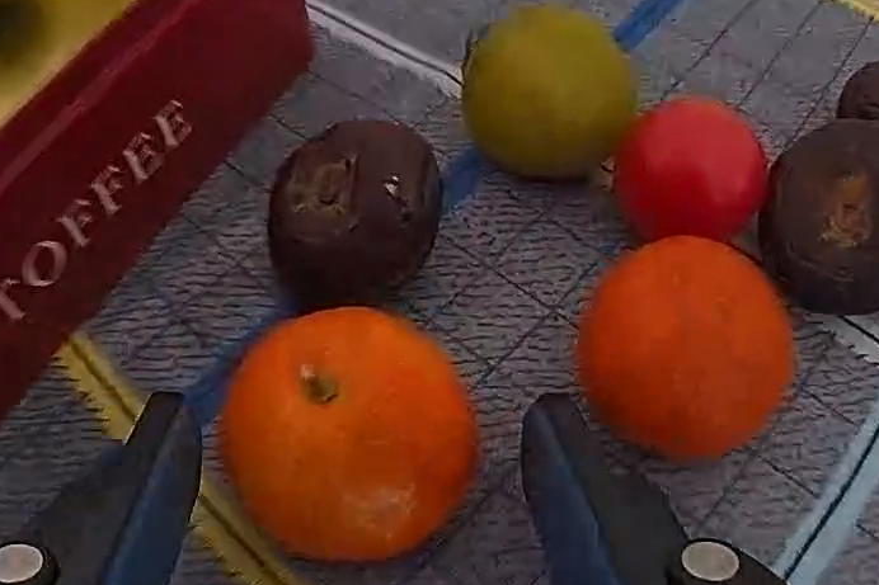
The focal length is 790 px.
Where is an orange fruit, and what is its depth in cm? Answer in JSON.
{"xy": [348, 428], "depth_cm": 10.8}
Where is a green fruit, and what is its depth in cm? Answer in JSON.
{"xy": [545, 74], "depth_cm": 15.0}
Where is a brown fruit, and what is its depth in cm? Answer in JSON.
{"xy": [856, 216], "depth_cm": 12.5}
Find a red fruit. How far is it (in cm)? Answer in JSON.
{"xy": [686, 165], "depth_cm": 13.6}
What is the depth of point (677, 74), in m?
0.186
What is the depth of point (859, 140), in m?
0.131
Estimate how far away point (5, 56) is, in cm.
23.1
